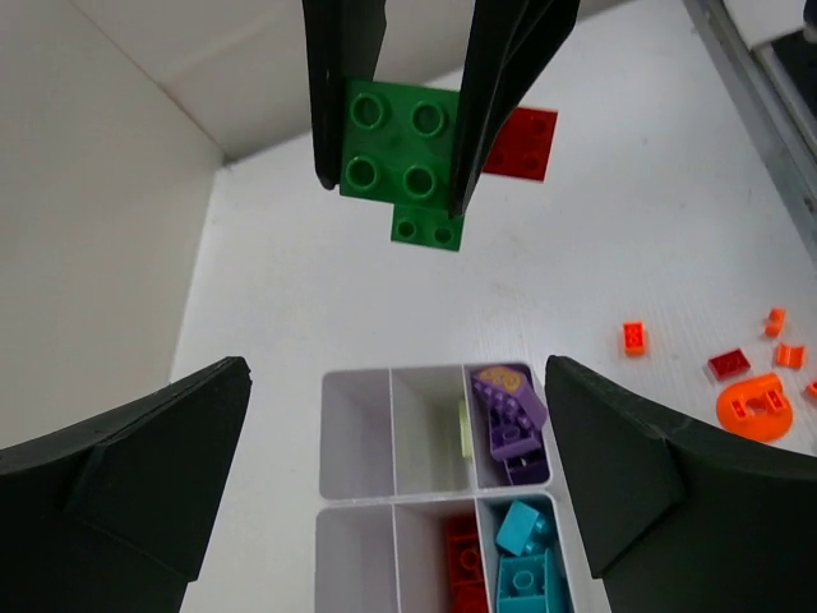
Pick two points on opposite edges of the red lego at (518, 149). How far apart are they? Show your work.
Physical span ≈ 3.0 cm
Edges: (513, 177), (526, 109)
Apparent span = √((526 − 513)² + (177 − 109)²) = 69 px
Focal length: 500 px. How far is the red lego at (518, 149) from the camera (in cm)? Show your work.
Depth = focal length × physical span ÷ apparent span = 500 × 3.0 ÷ 69 = 21.7 cm
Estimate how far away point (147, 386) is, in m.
0.612
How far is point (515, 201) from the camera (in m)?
0.541
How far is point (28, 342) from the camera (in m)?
0.494
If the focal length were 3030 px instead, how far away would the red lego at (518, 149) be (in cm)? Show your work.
Depth = focal length × physical span ÷ apparent span = 3030 × 3.0 ÷ 69 = 131.7 cm
